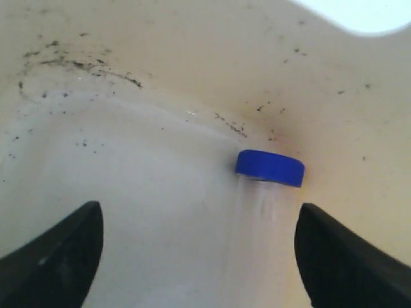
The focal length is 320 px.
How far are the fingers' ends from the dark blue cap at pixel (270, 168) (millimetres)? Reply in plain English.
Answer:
Around 50 millimeters, I'd say.
